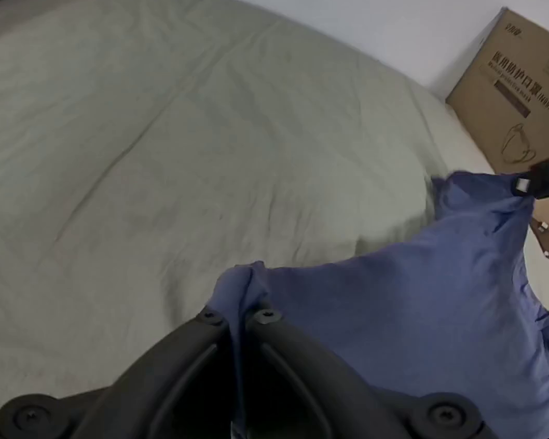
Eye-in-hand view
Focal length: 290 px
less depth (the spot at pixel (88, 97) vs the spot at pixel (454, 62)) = spot at pixel (88, 97)
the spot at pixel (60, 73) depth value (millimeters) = 285
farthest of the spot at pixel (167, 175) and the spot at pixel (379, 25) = spot at pixel (379, 25)
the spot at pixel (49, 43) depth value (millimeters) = 311
